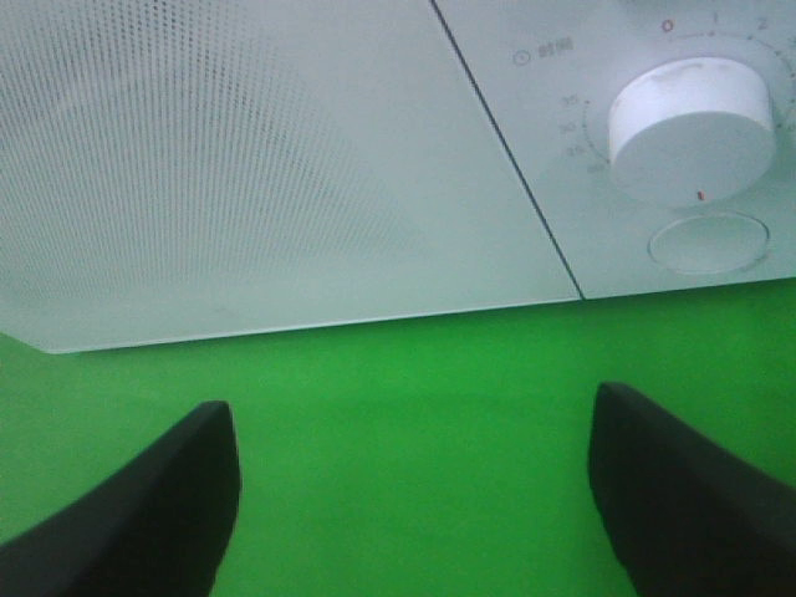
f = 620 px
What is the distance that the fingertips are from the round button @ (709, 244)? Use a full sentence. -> The gap from the gripper tips to the round button @ (709, 244) is around 136 millimeters.
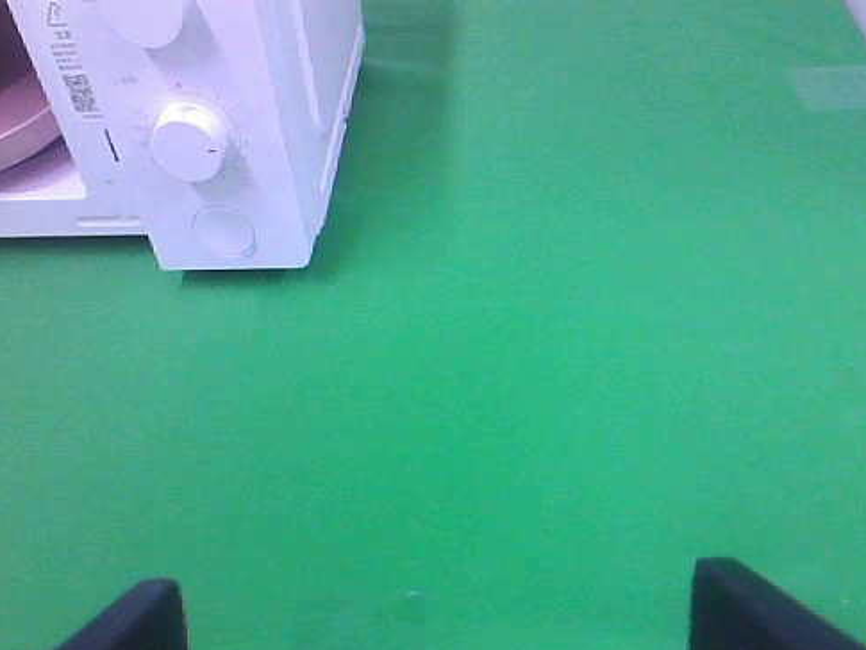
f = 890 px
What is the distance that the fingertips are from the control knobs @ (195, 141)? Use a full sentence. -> The gap from the gripper tips to the control knobs @ (195, 141) is around 384 millimeters.
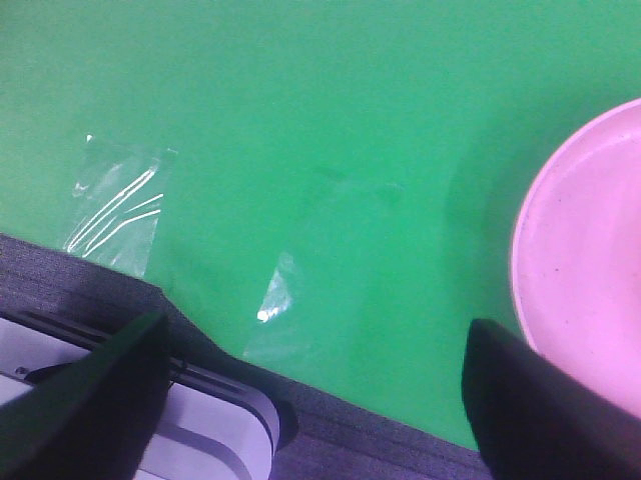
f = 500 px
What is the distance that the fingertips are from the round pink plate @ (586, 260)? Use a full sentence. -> The gap from the gripper tips to the round pink plate @ (586, 260) is around 219 millimeters.
